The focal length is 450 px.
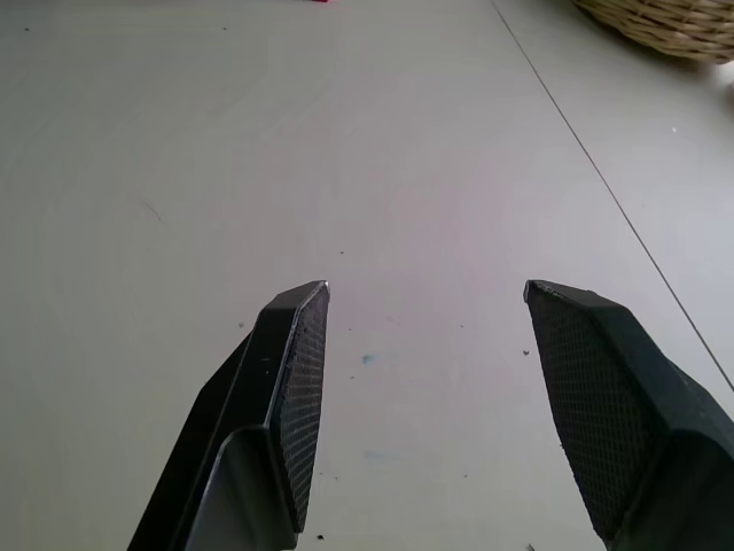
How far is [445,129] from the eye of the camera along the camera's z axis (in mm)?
253

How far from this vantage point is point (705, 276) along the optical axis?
0.819 feet

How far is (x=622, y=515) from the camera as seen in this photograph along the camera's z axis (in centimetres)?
6.5

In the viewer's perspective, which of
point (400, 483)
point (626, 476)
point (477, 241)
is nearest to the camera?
point (626, 476)

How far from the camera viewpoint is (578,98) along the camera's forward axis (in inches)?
12.33

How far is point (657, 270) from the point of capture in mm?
242

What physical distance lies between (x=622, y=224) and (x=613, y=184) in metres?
0.032

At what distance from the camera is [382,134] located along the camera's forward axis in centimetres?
23.7

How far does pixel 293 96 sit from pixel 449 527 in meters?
0.205

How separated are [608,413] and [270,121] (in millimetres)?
198

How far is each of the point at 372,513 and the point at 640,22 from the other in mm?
412

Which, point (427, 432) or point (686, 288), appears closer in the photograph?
point (427, 432)

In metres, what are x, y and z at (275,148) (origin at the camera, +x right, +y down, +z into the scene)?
(-0.041, -0.059, 0.212)

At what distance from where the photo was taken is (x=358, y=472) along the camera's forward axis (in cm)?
14.5

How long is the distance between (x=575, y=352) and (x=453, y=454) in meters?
0.092

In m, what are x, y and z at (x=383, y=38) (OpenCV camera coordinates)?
(0.013, -0.149, 0.285)

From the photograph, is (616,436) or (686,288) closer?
(616,436)

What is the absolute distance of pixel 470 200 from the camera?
0.229 meters

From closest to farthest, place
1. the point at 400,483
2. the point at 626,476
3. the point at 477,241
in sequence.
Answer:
the point at 626,476 < the point at 400,483 < the point at 477,241

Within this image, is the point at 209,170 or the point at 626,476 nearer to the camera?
the point at 626,476

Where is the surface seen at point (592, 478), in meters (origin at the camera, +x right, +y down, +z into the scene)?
(0.038, 0.034, 0.073)

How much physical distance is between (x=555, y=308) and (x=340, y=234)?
12.0 centimetres

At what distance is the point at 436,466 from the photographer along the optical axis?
153 mm
